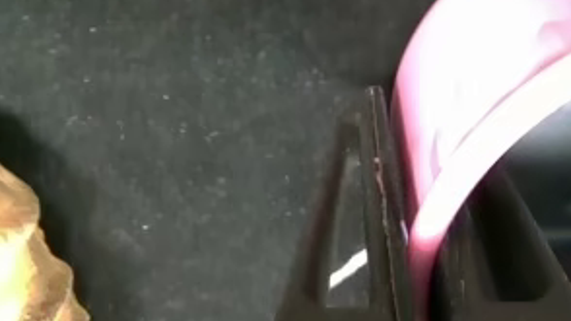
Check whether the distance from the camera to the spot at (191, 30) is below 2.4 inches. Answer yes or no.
no
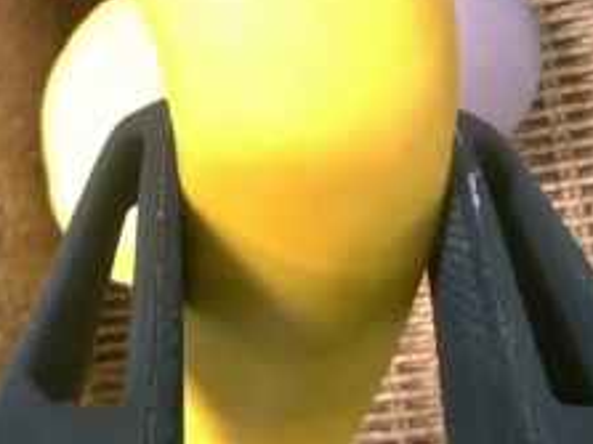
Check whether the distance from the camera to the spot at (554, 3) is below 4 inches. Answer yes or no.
no
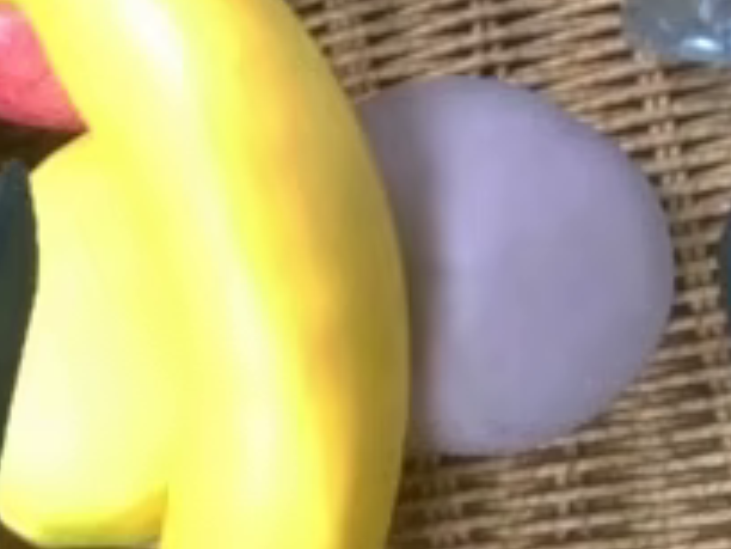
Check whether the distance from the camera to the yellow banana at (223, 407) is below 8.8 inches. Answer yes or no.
yes
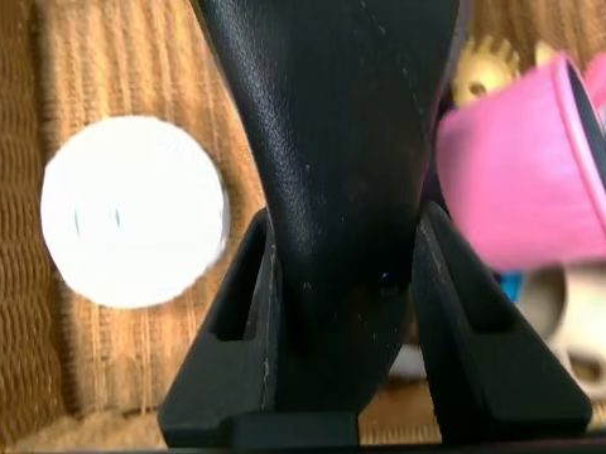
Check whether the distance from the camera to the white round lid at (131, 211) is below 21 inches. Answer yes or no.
yes
